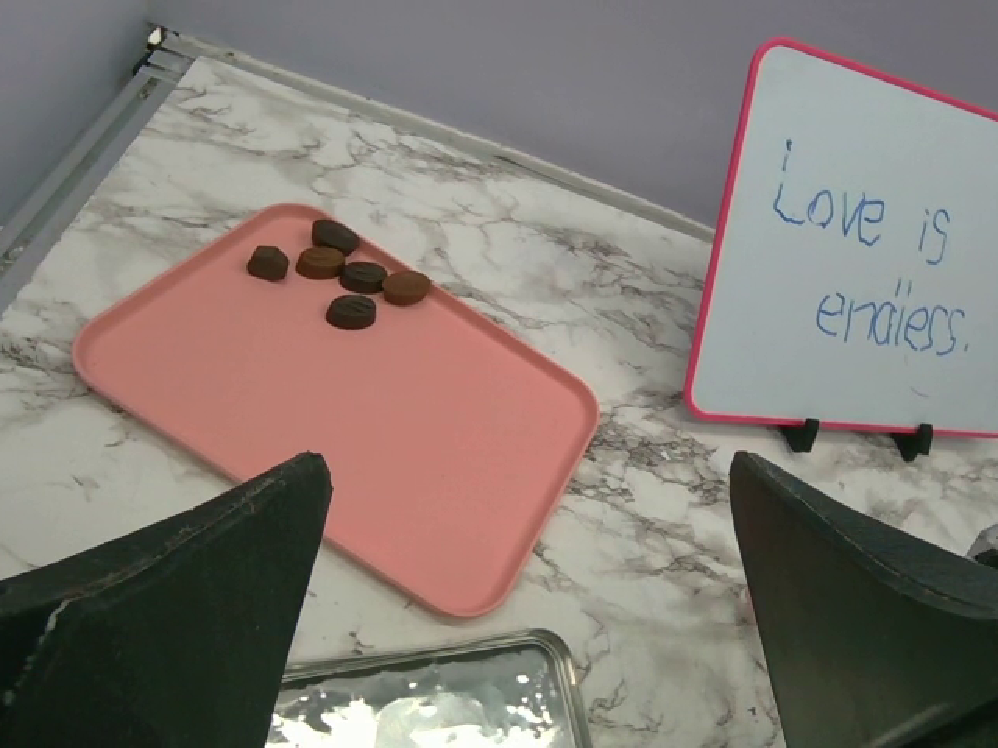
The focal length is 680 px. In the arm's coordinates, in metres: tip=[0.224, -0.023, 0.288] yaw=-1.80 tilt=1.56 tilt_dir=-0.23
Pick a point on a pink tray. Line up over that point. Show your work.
Pink tray: pixel (445, 419)
Going straight down, the gripper lands at: (342, 733)
Gap right in the picture ≈ 0.032 m
Gap up in the picture ≈ 0.206 m
Picture right, in the arm's axes = (cos(yaw), sin(yaw)) = (cos(-1.80), sin(-1.80)) = (-0.227, -0.974)
Picture up, in the arm's axes = (-sin(yaw), cos(yaw)) = (0.974, -0.227)
Move = gap right * picture right + gap up * picture up = 0.032 * (-0.227, -0.974) + 0.206 * (0.974, -0.227) = (0.193, -0.078) m
Target = tip + move = (0.224, -0.023) + (0.193, -0.078) = (0.417, -0.101) m
Length of the move = sqrt(0.193^2 + (-0.078)^2) = 0.208 m
Lined up before the move (within 0.02 m)? 0.208 >= 0.02, so no
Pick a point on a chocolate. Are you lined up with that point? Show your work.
Chocolate: pixel (265, 265)
Going straight down, the gripper lands at: (342, 733)
Gap right in the picture ≈ -0.114 m
Gap up in the picture ≈ 0.293 m
Picture right, in the arm's axes = (cos(yaw), sin(yaw)) = (cos(-1.80), sin(-1.80)) = (-0.227, -0.974)
Picture up, in the arm's axes = (-sin(yaw), cos(yaw)) = (0.974, -0.227)
Move = gap right * picture right + gap up * picture up = -0.114 * (-0.227, -0.974) + 0.293 * (0.974, -0.227) = (0.311, 0.045) m
Target = tip + move = (0.224, -0.023) + (0.311, 0.045) = (0.535, 0.022) m
Length of the move = sqrt(0.311^2 + 0.045^2) = 0.314 m
Lined up (within 0.02 m)? 0.314 >= 0.02, so no
